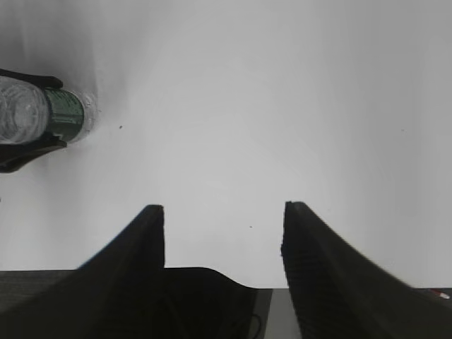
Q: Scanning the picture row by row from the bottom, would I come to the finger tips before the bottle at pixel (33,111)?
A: yes
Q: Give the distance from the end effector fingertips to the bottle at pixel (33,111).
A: 25.2 cm
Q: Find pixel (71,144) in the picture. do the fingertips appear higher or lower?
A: lower
